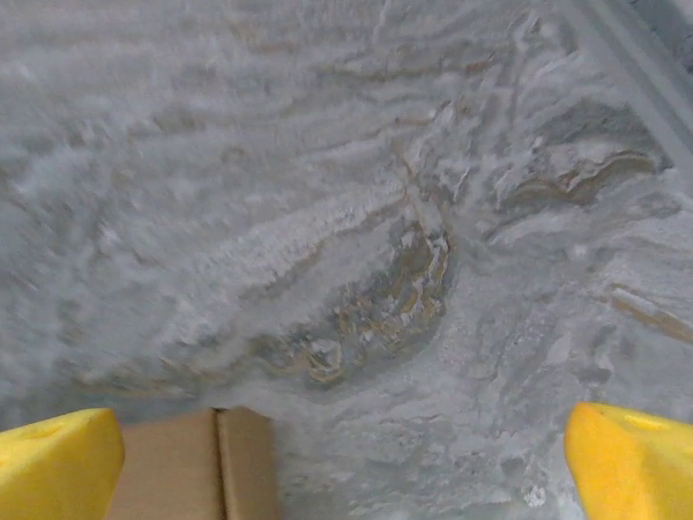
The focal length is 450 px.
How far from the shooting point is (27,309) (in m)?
0.247

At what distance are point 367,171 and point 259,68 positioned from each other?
0.375ft

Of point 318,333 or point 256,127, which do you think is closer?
point 318,333

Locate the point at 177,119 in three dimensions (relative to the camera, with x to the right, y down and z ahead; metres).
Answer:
(-0.111, -0.092, 0.293)

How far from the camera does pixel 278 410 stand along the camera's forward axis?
0.213 meters

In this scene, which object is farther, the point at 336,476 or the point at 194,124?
the point at 194,124

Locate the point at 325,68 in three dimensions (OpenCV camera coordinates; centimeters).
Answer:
(-1.4, -12.7, 29.7)

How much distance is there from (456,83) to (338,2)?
11.3cm

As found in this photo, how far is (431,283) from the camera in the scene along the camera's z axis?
0.231 m

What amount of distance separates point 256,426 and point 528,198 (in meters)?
0.181

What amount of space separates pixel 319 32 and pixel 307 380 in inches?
9.28

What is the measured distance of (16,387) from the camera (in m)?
0.230

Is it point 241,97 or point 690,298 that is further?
point 241,97

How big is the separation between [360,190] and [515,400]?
0.134 metres

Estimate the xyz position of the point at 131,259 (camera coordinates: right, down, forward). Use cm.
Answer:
(-12.3, 0.0, 25.4)

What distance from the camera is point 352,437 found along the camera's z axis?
205 millimetres

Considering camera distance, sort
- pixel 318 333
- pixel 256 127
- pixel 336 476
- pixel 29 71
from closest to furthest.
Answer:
pixel 336 476
pixel 318 333
pixel 256 127
pixel 29 71

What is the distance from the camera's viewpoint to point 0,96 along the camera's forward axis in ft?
1.045

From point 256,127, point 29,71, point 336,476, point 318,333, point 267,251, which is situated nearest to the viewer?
point 336,476

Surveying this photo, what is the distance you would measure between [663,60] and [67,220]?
0.394 metres

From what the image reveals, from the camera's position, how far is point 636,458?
0.244 feet

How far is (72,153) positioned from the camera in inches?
11.42

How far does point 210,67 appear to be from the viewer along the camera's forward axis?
0.308m
